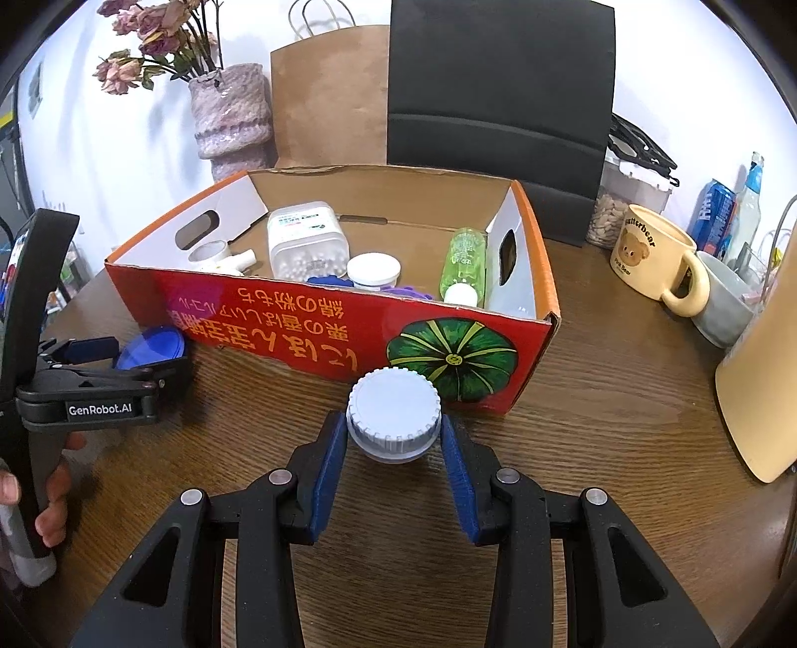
Seen by the camera, which item is not farther left, the round blue lid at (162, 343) or the white ribbed cap at (394, 405)?
A: the round blue lid B: the white ribbed cap
B

Were the two exactly the same model, which would appear bigger in this gripper's view, the white ribbed cap at (394, 405) or the green bottle at (463, 270)?
A: the white ribbed cap B: the green bottle
A

Swinging the camera to the right, is the round blue lid lost from view earlier or later than the middle of the current shot?
A: later B: earlier
B

When passing the green bottle at (463, 270) over to the yellow bear mug, does the object travel leftward in the photo?
A: no B: yes
A

If the camera fired its flash, would the white ribbed cap at (394, 405) catch less of that light than the yellow bear mug?
A: yes B: no
B

In a selfie-style mirrored version of this photo, is the yellow bear mug on the right side?
A: yes B: no
B

